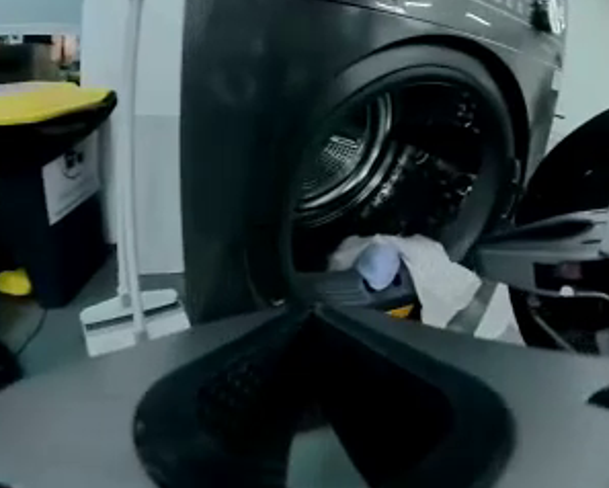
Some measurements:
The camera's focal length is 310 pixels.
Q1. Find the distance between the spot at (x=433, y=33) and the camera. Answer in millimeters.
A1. 255 millimeters, roughly.

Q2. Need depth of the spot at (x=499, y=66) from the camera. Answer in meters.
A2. 0.313 meters, roughly.

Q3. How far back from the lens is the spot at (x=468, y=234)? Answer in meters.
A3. I'd say 0.529 meters.

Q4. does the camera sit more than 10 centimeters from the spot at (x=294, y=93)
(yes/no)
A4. Yes

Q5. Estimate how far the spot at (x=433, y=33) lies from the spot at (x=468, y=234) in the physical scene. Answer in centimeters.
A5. Best guess: 37.6 centimeters.

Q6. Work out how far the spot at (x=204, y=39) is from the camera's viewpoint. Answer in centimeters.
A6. Depth: 21.1 centimeters.

